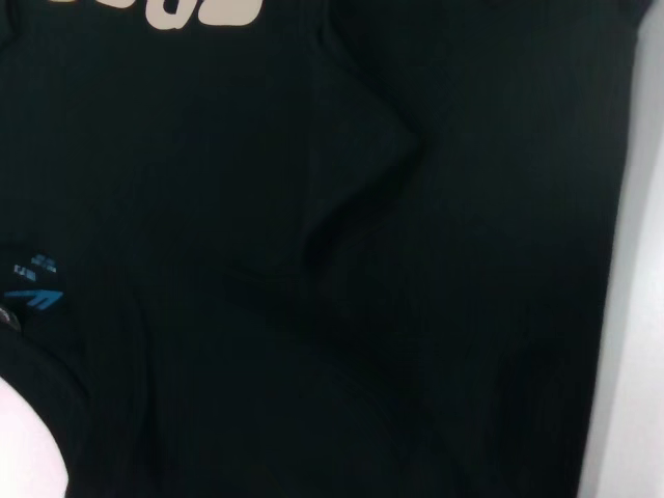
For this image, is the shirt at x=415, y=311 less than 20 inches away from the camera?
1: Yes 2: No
1

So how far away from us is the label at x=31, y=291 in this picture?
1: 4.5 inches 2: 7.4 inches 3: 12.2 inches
3

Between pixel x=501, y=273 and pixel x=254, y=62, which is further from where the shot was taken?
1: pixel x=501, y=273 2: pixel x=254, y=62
2

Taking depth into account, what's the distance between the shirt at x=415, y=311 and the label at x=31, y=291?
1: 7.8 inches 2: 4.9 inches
1

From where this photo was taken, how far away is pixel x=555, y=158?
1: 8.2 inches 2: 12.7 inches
1

